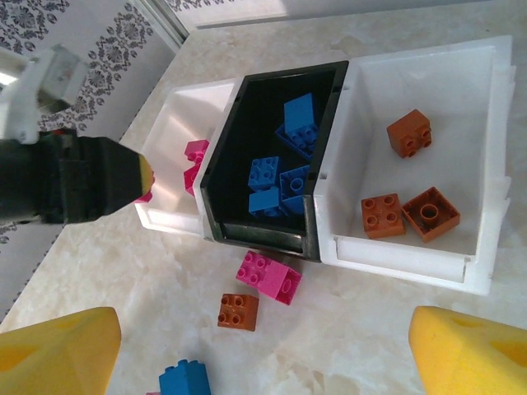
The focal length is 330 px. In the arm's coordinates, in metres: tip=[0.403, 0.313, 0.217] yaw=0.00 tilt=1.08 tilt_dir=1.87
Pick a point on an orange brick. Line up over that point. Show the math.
Orange brick: at (381, 210)
Going straight down, the gripper lands at: (391, 368)
Error right in the picture ≈ 0.021 m (measured in the arm's xy plane; from this camera angle, the point appears left of the landing spot)
Error up in the picture ≈ 0.120 m
Picture right, in the arm's axes = (cos(yaw), sin(yaw)) = (cos(0.00), sin(0.00)) = (1.000, 0.000)
Picture up, in the arm's axes = (-sin(yaw), cos(yaw)) = (0.000, 1.000)
Move = error right · picture right + error up · picture up = 0.021 · (1.000, 0.000) + 0.120 · (0.000, 1.000) = (0.021, 0.120) m
New position = tip + move = (0.403, 0.313) + (0.021, 0.120) = (0.424, 0.433) m
Distance to move = √(0.021² + 0.120²) = 0.122 m
Already lined up (within 0.02 m)? 0.122 ≥ 0.02, so no
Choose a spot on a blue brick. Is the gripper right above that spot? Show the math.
Blue brick: at (264, 173)
Going straight down, the gripper lands at: (391, 368)
Error right in the picture ≈ -0.079 m
Error up in the picture ≈ 0.179 m
Picture right, in the arm's axes = (cos(yaw), sin(yaw)) = (cos(0.00), sin(0.00)) = (1.000, 0.000)
Picture up, in the arm's axes = (-sin(yaw), cos(yaw)) = (0.000, 1.000)
Move = error right · picture right + error up · picture up = -0.079 · (1.000, 0.000) + 0.179 · (0.000, 1.000) = (-0.079, 0.179) m
New position = tip + move = (0.403, 0.313) + (-0.079, 0.179) = (0.324, 0.492) m
Distance to move = √((-0.079)² + 0.179²) = 0.196 m
Lined up (within 0.02 m)? 0.196 ≥ 0.02, so no
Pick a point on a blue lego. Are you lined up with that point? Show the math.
Blue lego: at (187, 378)
Going straight down, the gripper lands at: (391, 368)
Error right in the picture ≈ -0.173 m
Error up in the picture ≈ -0.003 m
Picture right, in the arm's axes = (cos(yaw), sin(yaw)) = (cos(0.00), sin(0.00)) = (1.000, 0.000)
Picture up, in the arm's axes = (-sin(yaw), cos(yaw)) = (0.000, 1.000)
Move = error right · picture right + error up · picture up = -0.173 · (1.000, 0.000) + (-0.003) · (0.000, 1.000) = (-0.173, -0.003) m
New position = tip + move = (0.403, 0.313) + (-0.173, -0.003) = (0.230, 0.310) m
Distance to move = √((-0.173)² + (-0.003)²) = 0.173 m
Lined up (within 0.02 m)? 0.173 ≥ 0.02, so no
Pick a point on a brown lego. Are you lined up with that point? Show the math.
Brown lego: at (410, 133)
Going straight down, the gripper lands at: (391, 368)
Error right in the picture ≈ 0.060 m
Error up in the picture ≈ 0.181 m
Picture right, in the arm's axes = (cos(yaw), sin(yaw)) = (cos(0.00), sin(0.00)) = (1.000, 0.000)
Picture up, in the arm's axes = (-sin(yaw), cos(yaw)) = (0.000, 1.000)
Move = error right · picture right + error up · picture up = 0.060 · (1.000, 0.000) + 0.181 · (0.000, 1.000) = (0.060, 0.181) m
New position = tip + move = (0.403, 0.313) + (0.060, 0.181) = (0.463, 0.494) m
Distance to move = √(0.060² + 0.181²) = 0.191 m
Lined up (within 0.02 m)? 0.191 ≥ 0.02, so no
